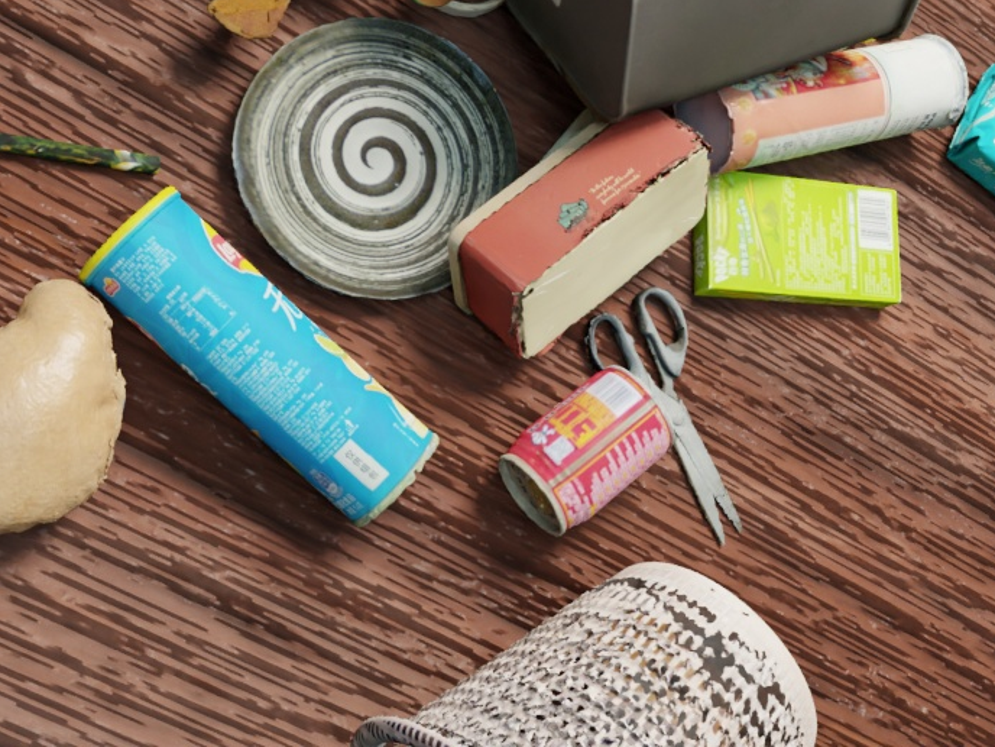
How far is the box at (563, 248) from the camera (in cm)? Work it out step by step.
Edge pixels: (468, 312), (692, 131)
Real span across the line of sight ≈ 17.9 cm
Span in the image = √((692 - 468)² + (312 - 131)²) = 288 px
Focal length ≈ 1330 px
Distance = focal length × real span / span in the image = 1330 × 17.9 / 288 = 82.7 cm
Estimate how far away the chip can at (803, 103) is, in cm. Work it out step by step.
Edge pixels: (686, 124), (965, 65)
Real span across the line of sight ≈ 19.8 cm
Span in the image = √((965 - 686)² + (124 - 65)²) = 285 px
Distance = focal length × real span / span in the image = 1330 × 19.8 / 285 = 92.4 cm
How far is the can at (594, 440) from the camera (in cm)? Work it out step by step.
Edge pixels: (518, 505), (651, 394)
Real span across the line of sight ≈ 10.7 cm
Span in the image = √((651 - 518)² + (505 - 394)²) = 173 px
Distance = focal length × real span / span in the image = 1330 × 10.7 / 173 = 82.3 cm
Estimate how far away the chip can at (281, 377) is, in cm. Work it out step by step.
Edge pixels: (120, 228), (401, 493)
Real span across the line of sight ≈ 21.9 cm
Span in the image = √((401 - 120)² + (493 - 228)²) = 386 px
Distance = focal length × real span / span in the image = 1330 × 21.9 / 386 = 75.5 cm
